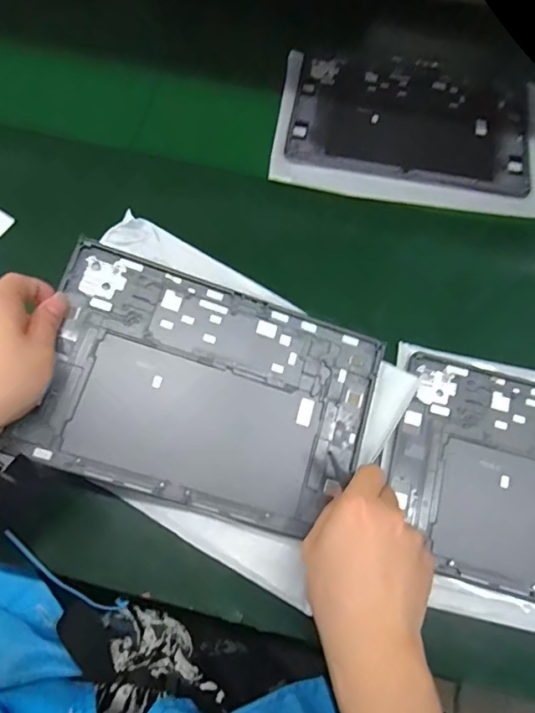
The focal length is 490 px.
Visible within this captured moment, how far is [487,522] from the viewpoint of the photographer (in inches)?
14.76

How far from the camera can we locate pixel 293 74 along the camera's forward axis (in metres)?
0.554

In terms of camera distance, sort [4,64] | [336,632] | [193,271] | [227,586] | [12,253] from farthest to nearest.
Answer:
[4,64]
[12,253]
[193,271]
[227,586]
[336,632]

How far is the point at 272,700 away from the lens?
41.5 cm

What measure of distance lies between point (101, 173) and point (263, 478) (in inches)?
12.94

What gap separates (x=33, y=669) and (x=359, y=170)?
0.529m

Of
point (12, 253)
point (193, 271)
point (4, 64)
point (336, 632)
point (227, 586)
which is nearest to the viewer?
point (336, 632)

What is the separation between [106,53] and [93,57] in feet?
0.059

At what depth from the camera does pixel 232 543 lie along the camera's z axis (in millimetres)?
367

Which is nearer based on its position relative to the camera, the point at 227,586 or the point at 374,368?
the point at 227,586

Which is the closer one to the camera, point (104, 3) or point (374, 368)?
point (374, 368)

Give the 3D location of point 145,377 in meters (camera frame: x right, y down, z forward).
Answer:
(-0.092, 0.016, 0.369)

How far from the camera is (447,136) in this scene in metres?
0.532

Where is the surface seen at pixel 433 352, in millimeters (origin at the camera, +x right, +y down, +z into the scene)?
(142, -4, 418)

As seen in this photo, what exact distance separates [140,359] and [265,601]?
0.657 ft

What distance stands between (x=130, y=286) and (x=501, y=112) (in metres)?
0.461

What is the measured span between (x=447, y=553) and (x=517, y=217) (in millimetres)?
330

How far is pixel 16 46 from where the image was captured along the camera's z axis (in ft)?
2.017

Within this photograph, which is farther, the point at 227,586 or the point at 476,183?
the point at 476,183

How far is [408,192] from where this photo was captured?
0.492m

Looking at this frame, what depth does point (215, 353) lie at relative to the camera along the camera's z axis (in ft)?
1.256

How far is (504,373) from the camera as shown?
0.417 meters

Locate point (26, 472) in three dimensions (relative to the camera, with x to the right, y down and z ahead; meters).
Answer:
(-0.158, 0.076, 0.321)
